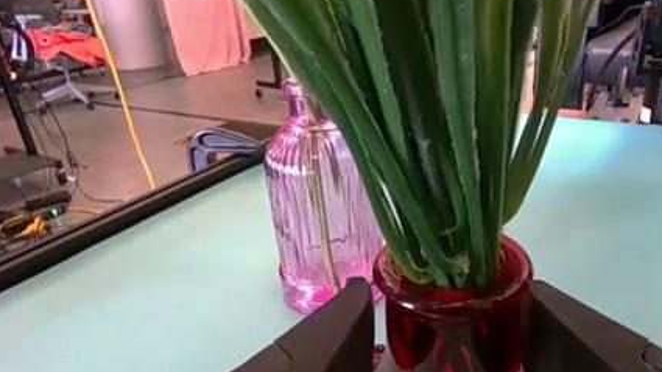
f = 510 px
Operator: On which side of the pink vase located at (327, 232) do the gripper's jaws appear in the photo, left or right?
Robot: right
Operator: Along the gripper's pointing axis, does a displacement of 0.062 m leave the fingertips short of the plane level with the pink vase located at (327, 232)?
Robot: yep
